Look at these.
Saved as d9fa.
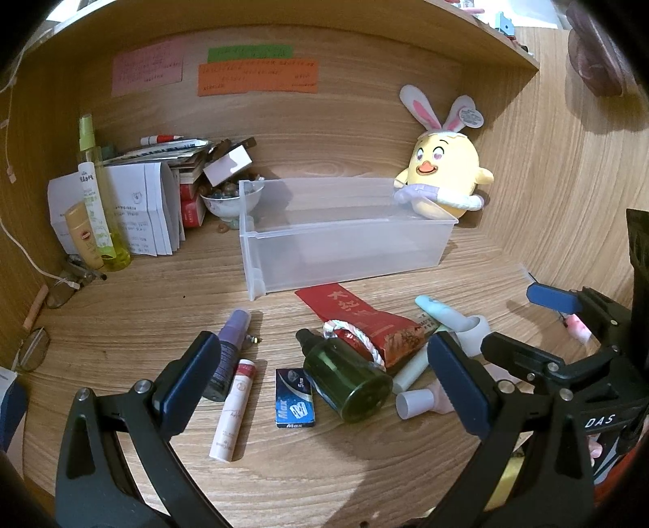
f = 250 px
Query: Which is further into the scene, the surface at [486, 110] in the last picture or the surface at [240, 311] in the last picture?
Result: The surface at [486, 110] in the last picture
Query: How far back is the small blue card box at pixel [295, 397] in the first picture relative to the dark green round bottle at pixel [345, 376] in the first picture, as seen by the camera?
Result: 2.4 centimeters
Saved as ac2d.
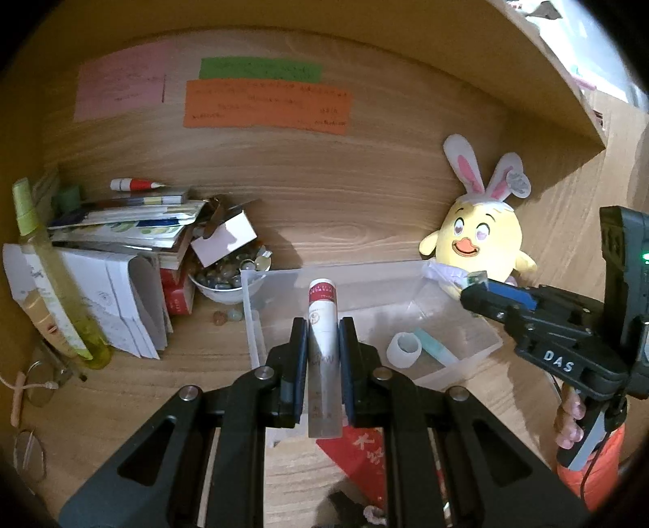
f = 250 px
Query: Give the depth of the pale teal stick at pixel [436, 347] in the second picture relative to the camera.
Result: 28.1 centimeters
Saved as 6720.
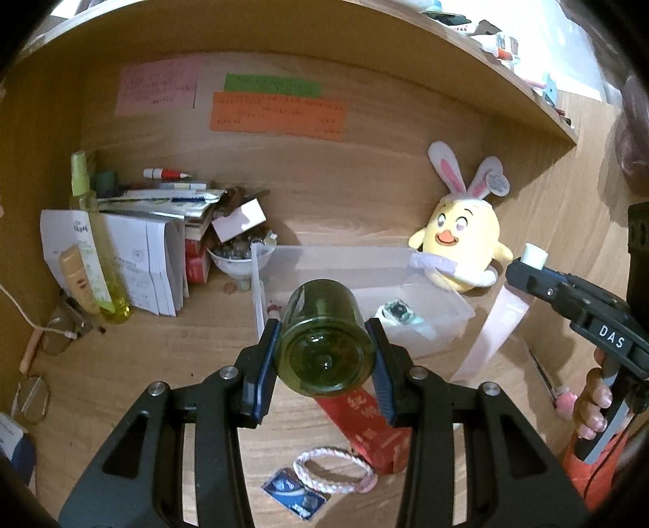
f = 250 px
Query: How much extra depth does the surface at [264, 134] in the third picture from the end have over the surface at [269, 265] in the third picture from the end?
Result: 15.5 centimeters
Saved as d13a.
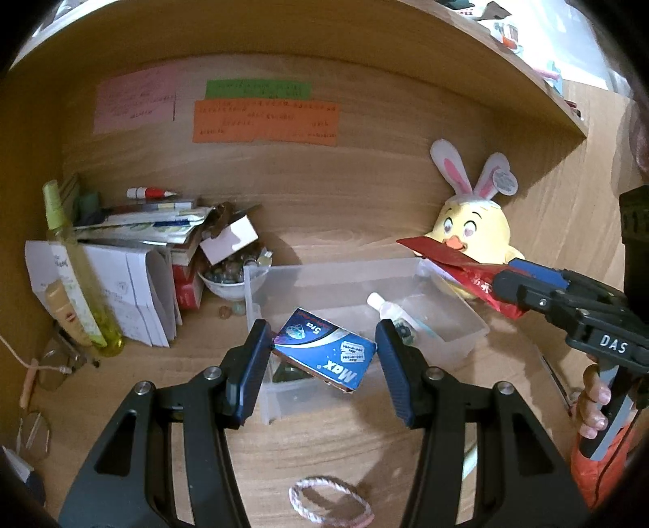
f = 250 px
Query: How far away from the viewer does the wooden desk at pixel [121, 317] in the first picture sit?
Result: 20.3 centimeters
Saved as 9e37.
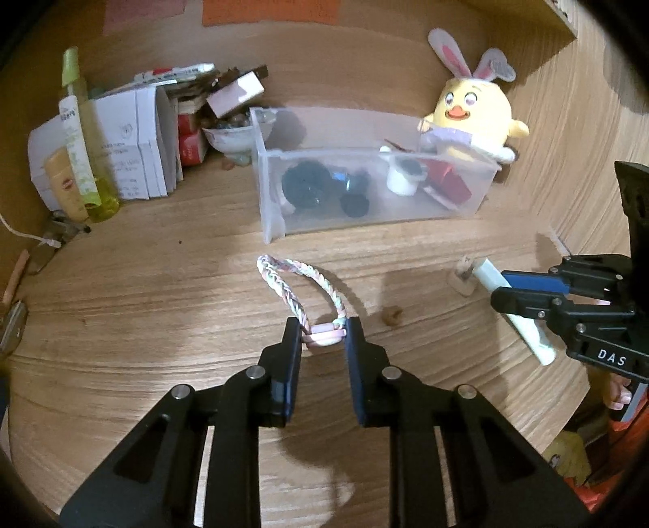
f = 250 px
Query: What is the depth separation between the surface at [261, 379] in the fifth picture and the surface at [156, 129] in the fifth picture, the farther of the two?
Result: 10.7 centimeters
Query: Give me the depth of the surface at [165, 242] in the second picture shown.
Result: 18.2 centimeters
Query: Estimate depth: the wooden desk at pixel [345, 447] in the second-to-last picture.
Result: 18.8 centimeters
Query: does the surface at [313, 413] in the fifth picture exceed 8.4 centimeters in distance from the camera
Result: Yes
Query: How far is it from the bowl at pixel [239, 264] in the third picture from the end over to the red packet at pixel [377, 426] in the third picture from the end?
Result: 25.9 centimeters
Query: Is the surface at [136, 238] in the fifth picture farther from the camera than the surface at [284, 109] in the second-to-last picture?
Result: No
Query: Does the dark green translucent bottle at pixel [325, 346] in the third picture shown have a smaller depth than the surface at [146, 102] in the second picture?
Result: Yes
